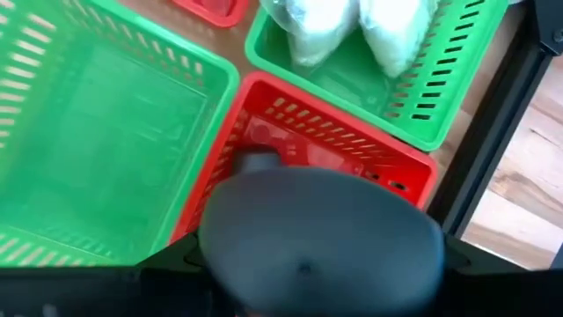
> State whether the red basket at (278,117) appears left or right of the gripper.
left
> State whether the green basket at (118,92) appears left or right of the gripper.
left
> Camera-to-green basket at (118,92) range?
0.170 m
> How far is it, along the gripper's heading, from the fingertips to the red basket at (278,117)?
0.076 m
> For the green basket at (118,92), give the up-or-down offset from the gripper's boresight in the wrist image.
0.033 m up
